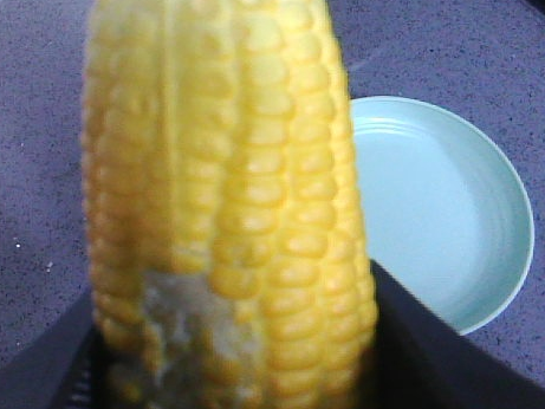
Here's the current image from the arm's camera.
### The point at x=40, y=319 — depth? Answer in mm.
about 435 mm

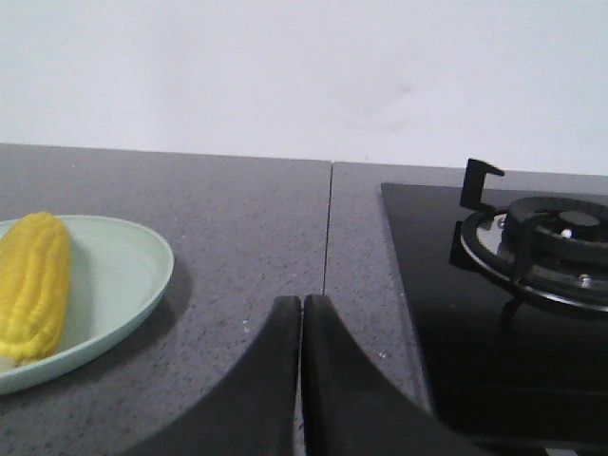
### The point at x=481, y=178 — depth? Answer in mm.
about 463 mm

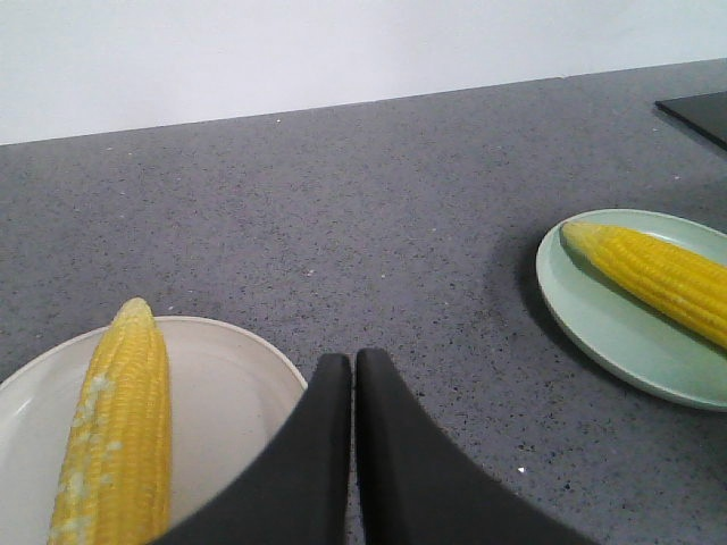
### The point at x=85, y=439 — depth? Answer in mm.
about 279 mm

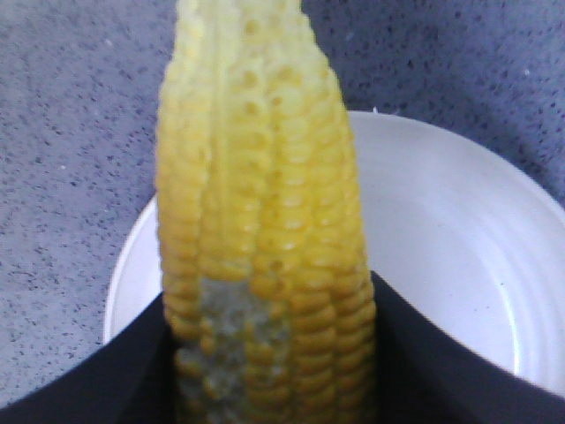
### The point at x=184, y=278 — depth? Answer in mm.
about 82 mm

